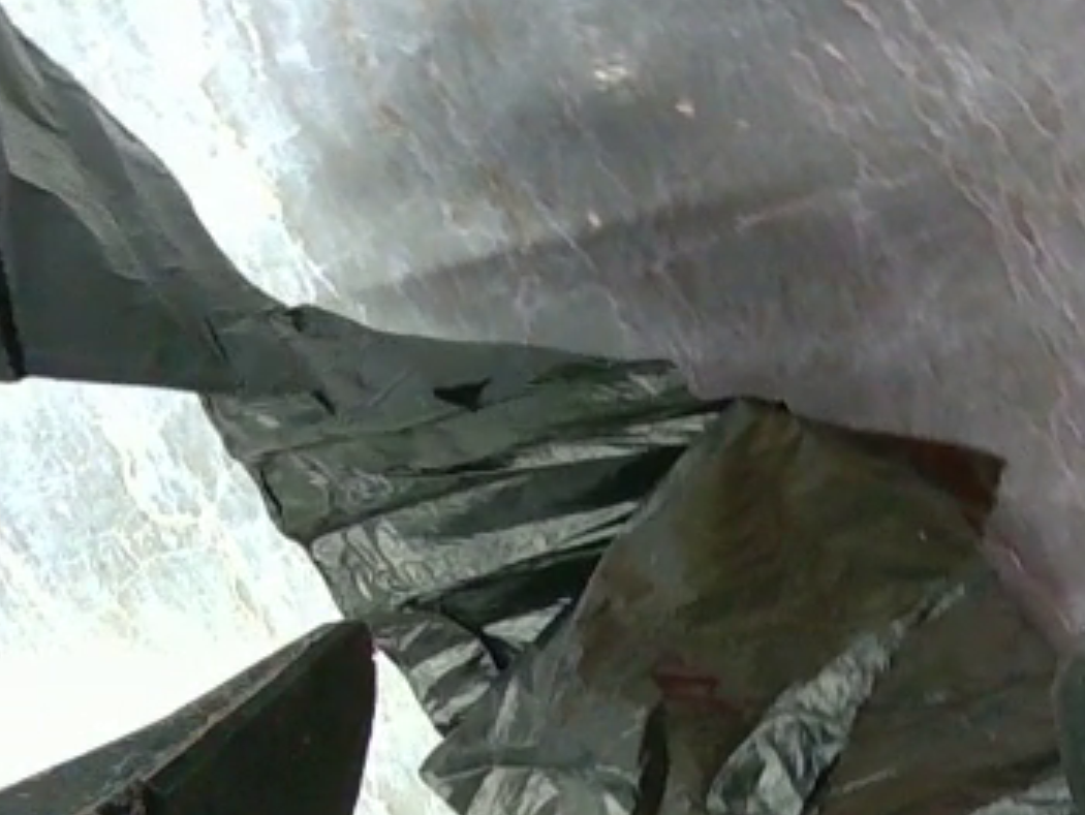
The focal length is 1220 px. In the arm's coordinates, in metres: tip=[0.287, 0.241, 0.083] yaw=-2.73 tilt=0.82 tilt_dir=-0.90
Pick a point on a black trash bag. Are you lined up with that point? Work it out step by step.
Black trash bag: at (764, 794)
Where the gripper would land if lowered straight down: (799, 583)
Error right in the image ≈ -0.007 m
Error up in the image ≈ -0.039 m
Image right, in the arm's axes = (cos(yaw), sin(yaw)) = (cos(-2.73), sin(-2.73)) = (-0.916, -0.400)
Image up, in the arm's axes = (-sin(yaw), cos(yaw)) = (0.400, -0.916)
Move = error right · image right + error up · image up = -0.007 · (-0.916, -0.400) + (-0.039) · (0.400, -0.916) = (-0.009, 0.039) m
Target = tip + move = (0.287, 0.241) + (-0.009, 0.039) = (0.278, 0.280) m
Distance to move = √((-0.009)² + 0.039²) = 0.040 m
Lined up (within 0.02 m)? 0.040 ≥ 0.02, so no
